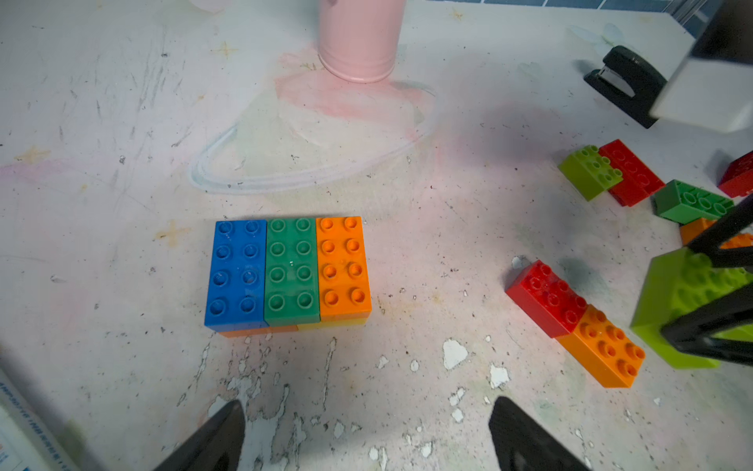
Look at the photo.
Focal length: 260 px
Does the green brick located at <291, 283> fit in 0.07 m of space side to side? yes
